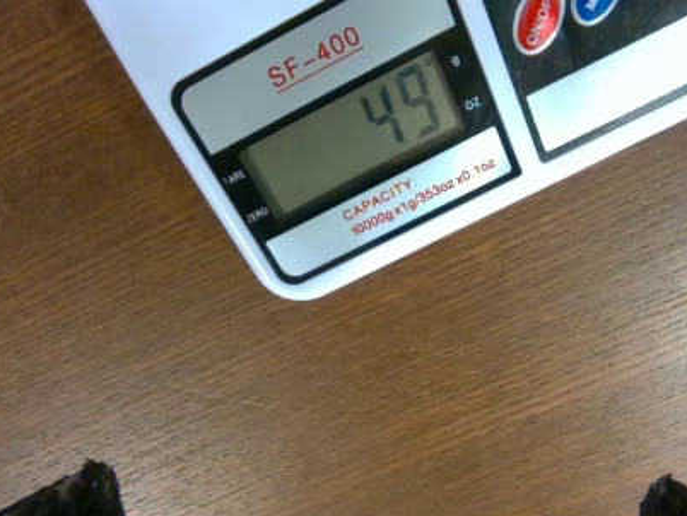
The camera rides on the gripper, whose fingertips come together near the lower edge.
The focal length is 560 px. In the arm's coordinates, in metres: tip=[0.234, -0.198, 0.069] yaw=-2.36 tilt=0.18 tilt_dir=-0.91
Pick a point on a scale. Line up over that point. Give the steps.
Scale: at (368, 118)
Spot straight below the gripper: (384, 347)
Offset right in the image ≈ -0.005 m
Offset up in the image ≈ 0.066 m
Image right, in the arm's axes = (cos(yaw), sin(yaw)) = (cos(-2.36), sin(-2.36)) = (-0.710, -0.704)
Image up, in the arm's axes = (-sin(yaw), cos(yaw)) = (0.704, -0.710)
Move = offset right × image right + offset up × image up = -0.005 × (-0.710, -0.704) + 0.066 × (0.704, -0.710) = (0.050, -0.043) m
Goal = tip + move = (0.234, -0.198) + (0.050, -0.043) = (0.284, -0.241) m
Length of the move = √(0.050² + (-0.043)²) = 0.066 m
Lined up already (within 0.02 m)? 0.066 ≥ 0.02, so no
